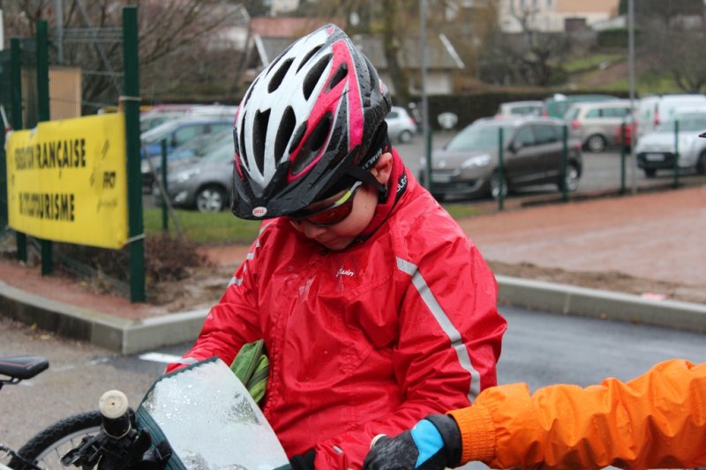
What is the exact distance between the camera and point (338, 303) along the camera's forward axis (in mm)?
2484

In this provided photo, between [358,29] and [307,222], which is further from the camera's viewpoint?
[358,29]

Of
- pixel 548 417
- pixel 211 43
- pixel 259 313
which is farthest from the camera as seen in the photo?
pixel 211 43

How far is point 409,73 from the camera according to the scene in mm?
53250

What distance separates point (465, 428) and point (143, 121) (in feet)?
65.4

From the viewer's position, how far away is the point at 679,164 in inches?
963

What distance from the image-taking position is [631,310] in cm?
895

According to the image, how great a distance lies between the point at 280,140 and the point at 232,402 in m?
0.61

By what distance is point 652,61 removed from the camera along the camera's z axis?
52.9m

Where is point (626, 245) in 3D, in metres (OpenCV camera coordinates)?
(3.56, 0.14, 13.36)

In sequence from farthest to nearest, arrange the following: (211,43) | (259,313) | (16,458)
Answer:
(211,43) → (16,458) → (259,313)

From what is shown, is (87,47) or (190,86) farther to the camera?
(190,86)

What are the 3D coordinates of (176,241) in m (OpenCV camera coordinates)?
(-1.80, 0.06, 10.43)

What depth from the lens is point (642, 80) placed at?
189ft

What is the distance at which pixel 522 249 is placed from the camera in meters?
13.1

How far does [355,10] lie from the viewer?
147 ft

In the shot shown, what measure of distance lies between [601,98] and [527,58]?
2102cm

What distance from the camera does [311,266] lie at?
2615 mm

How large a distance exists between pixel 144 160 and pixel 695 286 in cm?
1246

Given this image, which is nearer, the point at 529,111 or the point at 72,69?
the point at 72,69

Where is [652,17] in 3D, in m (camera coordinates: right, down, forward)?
(16.52, -12.02, 56.47)

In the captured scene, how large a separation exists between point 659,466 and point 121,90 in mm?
7376

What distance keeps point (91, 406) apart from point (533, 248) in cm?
806
